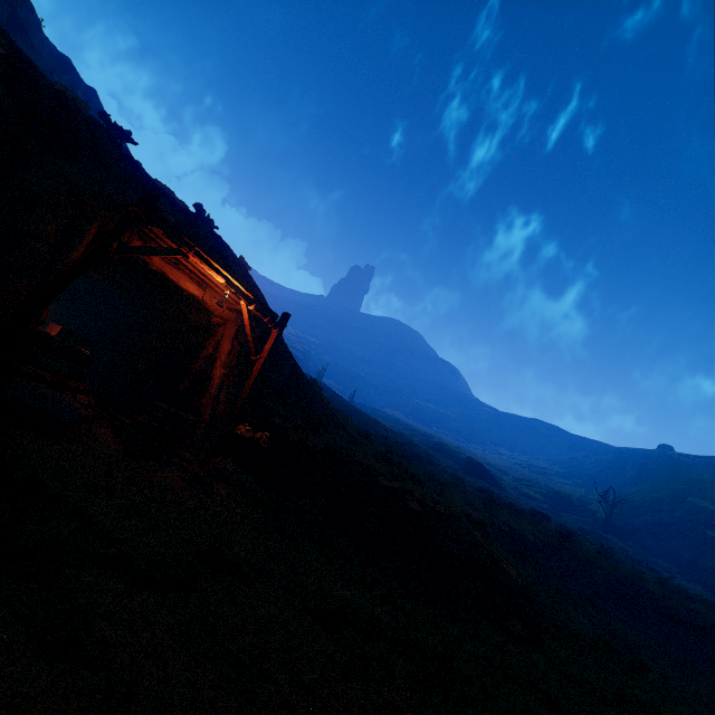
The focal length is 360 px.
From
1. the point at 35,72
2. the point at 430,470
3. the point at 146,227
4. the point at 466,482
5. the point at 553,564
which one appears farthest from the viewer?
the point at 466,482

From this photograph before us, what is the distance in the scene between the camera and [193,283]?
1105 cm

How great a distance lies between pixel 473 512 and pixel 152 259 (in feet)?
58.1

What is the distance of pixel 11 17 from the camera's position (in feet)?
84.5

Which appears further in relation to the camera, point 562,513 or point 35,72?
point 562,513

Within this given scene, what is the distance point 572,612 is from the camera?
1353 centimetres

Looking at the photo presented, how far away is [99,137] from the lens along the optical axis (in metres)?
11.0

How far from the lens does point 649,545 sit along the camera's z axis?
144ft

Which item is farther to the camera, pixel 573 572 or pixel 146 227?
pixel 573 572

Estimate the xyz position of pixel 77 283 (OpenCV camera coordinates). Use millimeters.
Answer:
(-14984, -3978, 19141)

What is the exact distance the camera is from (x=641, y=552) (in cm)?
4178

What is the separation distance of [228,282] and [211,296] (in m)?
2.43

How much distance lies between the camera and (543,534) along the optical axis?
20.2 meters

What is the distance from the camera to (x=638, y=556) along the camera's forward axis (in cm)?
3925

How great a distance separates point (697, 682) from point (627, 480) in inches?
2734

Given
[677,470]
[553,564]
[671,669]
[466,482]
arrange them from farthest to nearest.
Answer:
1. [677,470]
2. [466,482]
3. [553,564]
4. [671,669]

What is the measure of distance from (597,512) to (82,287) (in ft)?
222

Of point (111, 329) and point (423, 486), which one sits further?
point (111, 329)

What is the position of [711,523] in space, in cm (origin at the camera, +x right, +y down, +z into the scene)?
(4621, 2168, 4672)

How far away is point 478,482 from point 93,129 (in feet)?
157

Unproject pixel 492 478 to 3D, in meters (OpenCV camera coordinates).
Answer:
(19.20, 17.29, 51.00)

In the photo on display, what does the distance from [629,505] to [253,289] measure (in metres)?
69.0

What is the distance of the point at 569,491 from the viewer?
211ft
